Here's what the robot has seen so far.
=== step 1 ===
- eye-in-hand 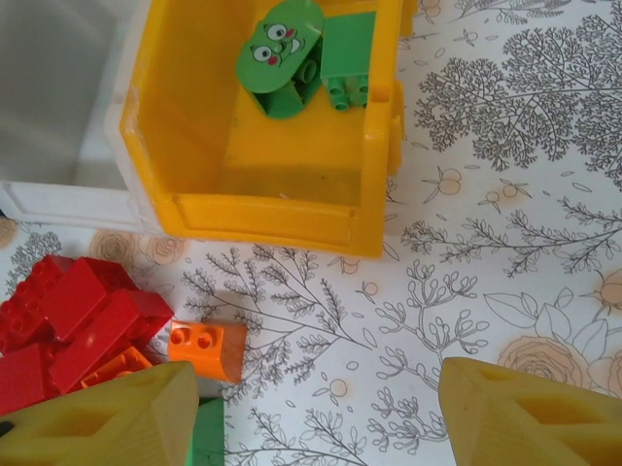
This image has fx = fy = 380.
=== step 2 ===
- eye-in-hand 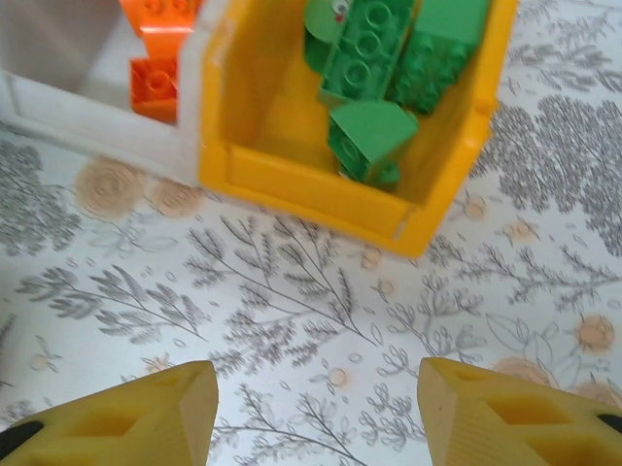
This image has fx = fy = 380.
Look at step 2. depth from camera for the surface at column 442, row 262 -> 8.5 inches
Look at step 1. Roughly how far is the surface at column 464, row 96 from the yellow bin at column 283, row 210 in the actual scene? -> 4.9 inches
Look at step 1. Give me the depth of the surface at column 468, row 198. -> 8.0 inches
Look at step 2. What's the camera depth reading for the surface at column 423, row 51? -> 7.3 inches
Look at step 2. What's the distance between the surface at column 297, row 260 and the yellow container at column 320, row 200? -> 1.8 inches
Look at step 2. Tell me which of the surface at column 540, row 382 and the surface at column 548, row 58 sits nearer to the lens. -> the surface at column 540, row 382
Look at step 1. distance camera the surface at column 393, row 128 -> 5.8 inches
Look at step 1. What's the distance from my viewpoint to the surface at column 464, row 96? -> 8.5 inches
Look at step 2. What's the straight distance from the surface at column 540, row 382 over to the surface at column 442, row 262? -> 3.2 inches
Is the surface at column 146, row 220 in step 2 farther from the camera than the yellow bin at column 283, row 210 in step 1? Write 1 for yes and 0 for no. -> 1
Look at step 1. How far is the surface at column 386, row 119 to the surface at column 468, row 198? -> 3.4 inches
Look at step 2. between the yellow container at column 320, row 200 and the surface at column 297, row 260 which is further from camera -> the surface at column 297, row 260
